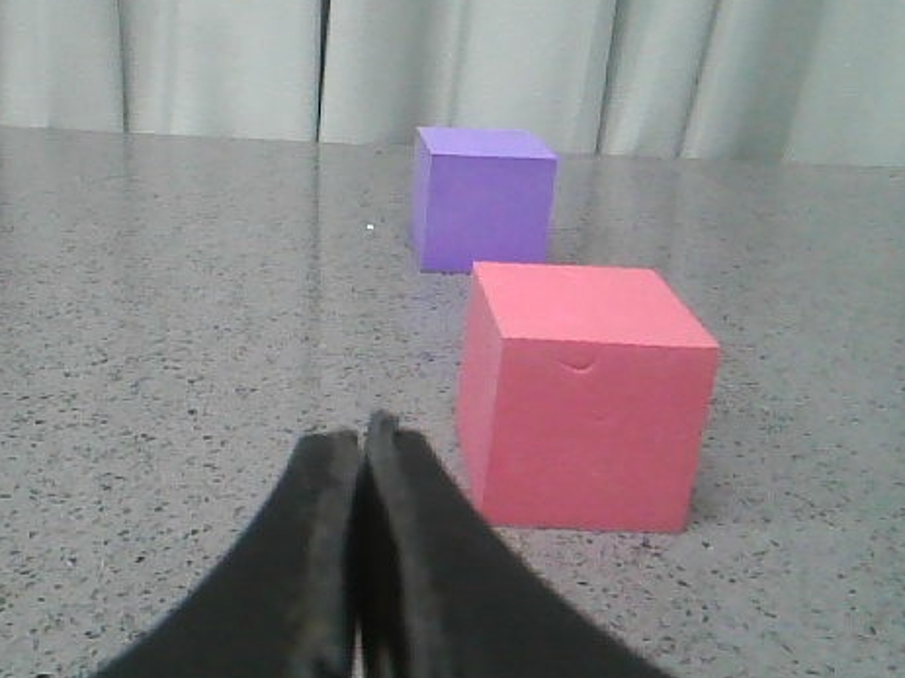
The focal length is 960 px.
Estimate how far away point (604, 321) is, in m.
0.269
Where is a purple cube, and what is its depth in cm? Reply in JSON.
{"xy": [481, 180], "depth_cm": 45.5}
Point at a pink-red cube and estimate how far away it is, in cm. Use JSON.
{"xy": [589, 366], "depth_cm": 25.8}
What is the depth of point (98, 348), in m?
0.370
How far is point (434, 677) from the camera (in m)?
0.069
